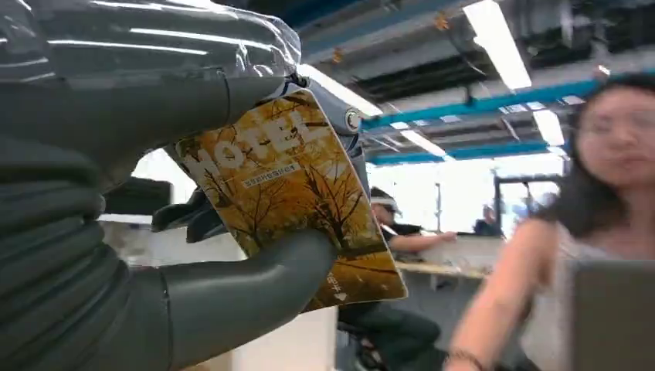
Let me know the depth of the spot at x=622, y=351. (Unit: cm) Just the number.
17.4
